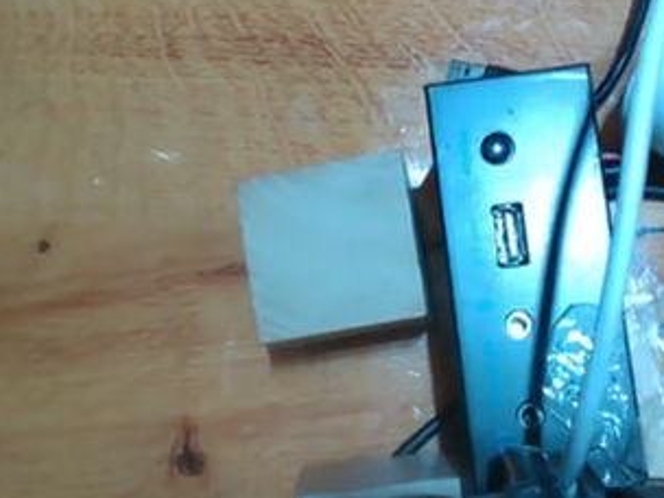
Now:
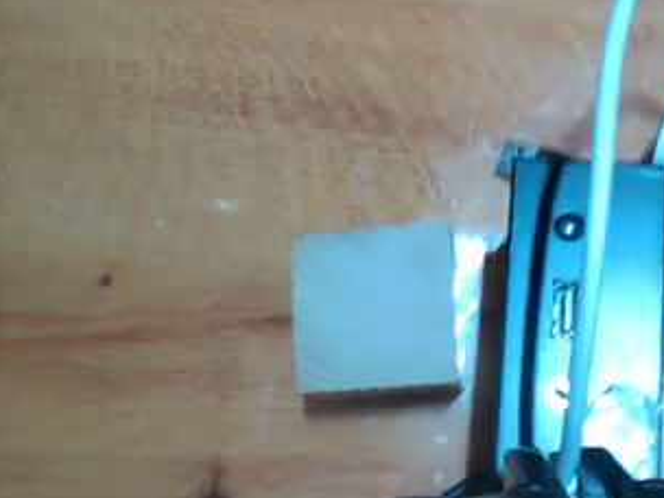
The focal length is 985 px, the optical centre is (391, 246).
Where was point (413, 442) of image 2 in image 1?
[387, 379]
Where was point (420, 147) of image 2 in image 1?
[361, 76]
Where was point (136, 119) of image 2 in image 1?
[57, 71]
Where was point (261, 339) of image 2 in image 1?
[216, 291]
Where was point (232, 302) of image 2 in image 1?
[183, 256]
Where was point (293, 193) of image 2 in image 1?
[234, 136]
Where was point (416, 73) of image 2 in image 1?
out of view
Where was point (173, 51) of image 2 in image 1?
out of view
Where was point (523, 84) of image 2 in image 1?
out of view
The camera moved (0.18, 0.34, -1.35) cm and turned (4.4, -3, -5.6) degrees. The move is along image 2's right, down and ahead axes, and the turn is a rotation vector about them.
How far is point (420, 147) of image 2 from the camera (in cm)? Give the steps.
In image 1: (361, 76)
Lens distortion: small
With the camera's turn undone = (361, 76) rotated by (-4.4, 3, 5.6) degrees = (425, 153)
Disparity in y = 153 - 147 = 6 px, too small to triangulate
Depth ≈ 36.3 cm
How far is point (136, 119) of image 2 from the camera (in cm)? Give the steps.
In image 1: (57, 71)
Lens distortion: small
With the camera's turn undone = (57, 71) rotated by (-4.4, 3, 5.6) degrees = (131, 122)
Disparity in x = 131 - 136 = -5 px, too small to triangulate
Depth ≈ 37.8 cm
